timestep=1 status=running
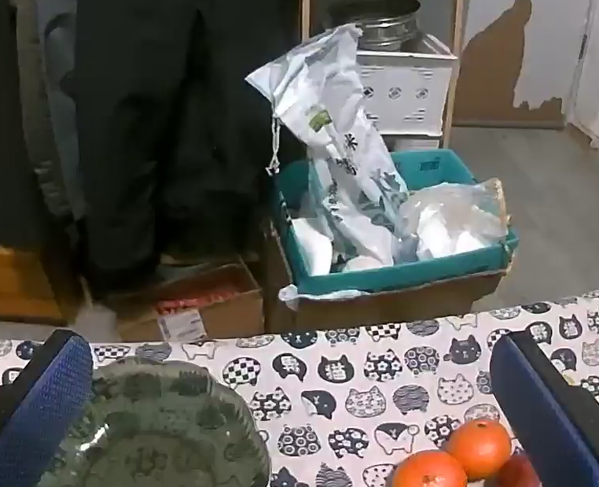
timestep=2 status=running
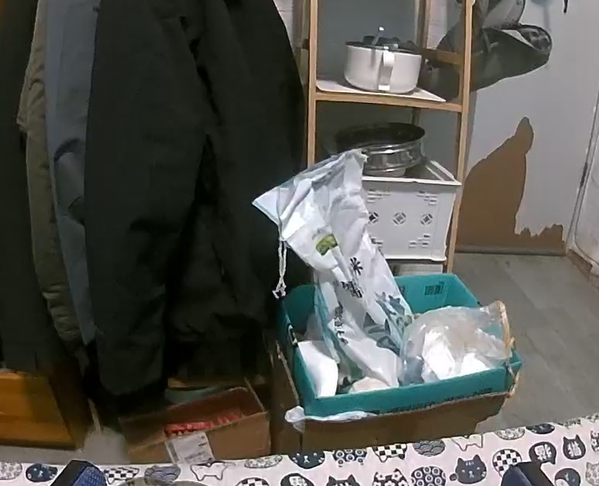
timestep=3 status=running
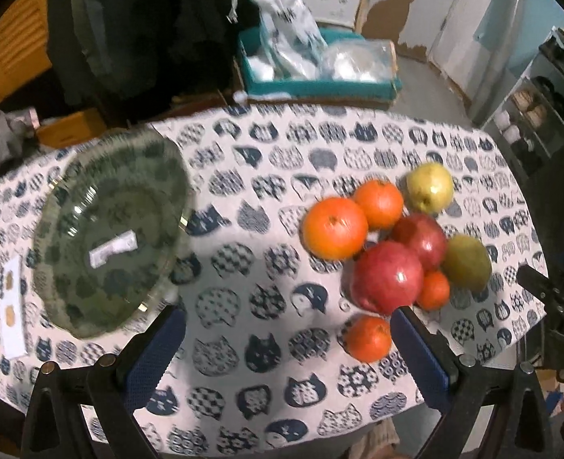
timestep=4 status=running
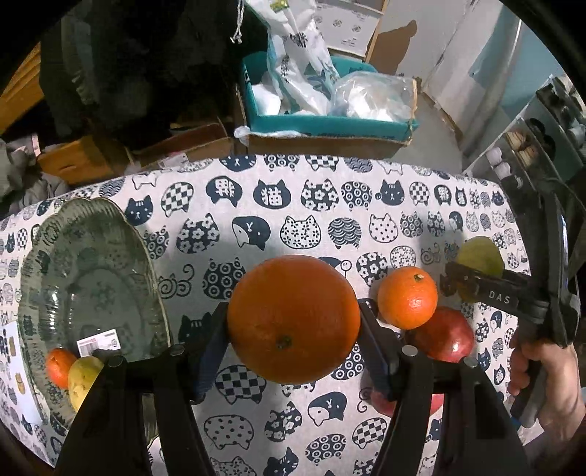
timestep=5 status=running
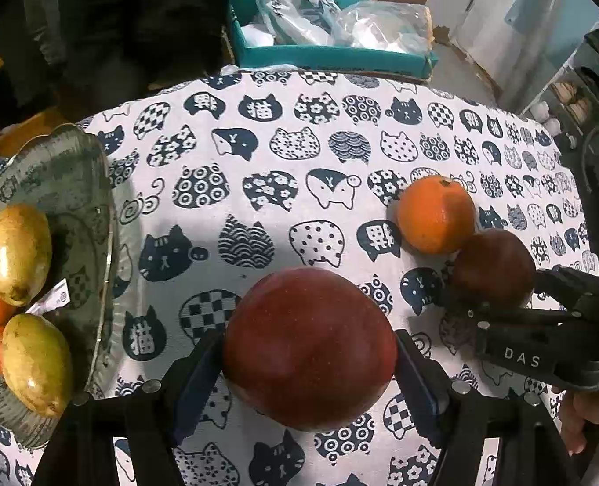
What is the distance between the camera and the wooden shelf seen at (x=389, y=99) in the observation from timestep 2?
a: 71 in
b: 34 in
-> b: 34 in
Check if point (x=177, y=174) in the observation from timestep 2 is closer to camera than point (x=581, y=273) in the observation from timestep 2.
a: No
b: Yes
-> b: Yes
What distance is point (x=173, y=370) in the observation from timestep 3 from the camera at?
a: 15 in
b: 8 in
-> b: 8 in
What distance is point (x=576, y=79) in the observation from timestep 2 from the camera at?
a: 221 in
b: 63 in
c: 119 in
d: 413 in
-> b: 63 in
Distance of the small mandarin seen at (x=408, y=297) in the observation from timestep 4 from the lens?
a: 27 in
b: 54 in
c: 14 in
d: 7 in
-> d: 7 in
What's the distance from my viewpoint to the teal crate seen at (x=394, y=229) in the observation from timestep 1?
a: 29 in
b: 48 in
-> a: 29 in
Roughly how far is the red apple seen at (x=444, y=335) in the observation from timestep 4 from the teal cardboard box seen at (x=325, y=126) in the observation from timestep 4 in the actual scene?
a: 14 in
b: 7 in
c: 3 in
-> a: 14 in
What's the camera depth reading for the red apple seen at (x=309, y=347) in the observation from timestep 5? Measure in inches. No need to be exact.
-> 3 in
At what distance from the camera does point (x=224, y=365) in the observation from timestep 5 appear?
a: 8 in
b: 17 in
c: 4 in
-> c: 4 in
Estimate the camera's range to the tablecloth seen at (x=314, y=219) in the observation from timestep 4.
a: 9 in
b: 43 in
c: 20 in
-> a: 9 in
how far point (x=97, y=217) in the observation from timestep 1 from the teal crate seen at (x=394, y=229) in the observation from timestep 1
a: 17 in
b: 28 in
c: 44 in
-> a: 17 in
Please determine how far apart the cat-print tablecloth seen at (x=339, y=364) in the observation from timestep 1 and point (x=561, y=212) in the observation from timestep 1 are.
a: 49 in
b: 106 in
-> a: 49 in
